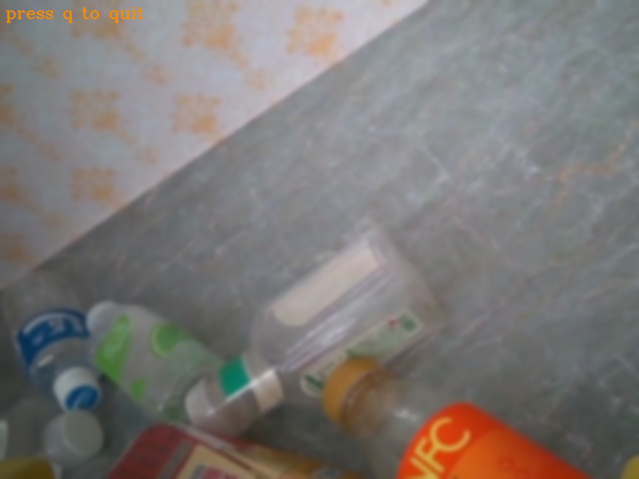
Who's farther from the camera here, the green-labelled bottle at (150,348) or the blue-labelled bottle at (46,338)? blue-labelled bottle
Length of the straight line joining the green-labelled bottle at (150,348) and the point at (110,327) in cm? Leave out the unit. 5.8
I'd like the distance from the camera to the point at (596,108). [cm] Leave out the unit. 35.8
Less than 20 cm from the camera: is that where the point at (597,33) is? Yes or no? No.
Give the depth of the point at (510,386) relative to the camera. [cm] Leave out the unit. 29.0
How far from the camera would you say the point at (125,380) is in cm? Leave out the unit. 37.4
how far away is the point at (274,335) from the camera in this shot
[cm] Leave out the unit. 32.1
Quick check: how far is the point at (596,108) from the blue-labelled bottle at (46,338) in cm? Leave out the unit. 43.7
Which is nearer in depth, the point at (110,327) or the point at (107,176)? point at (110,327)
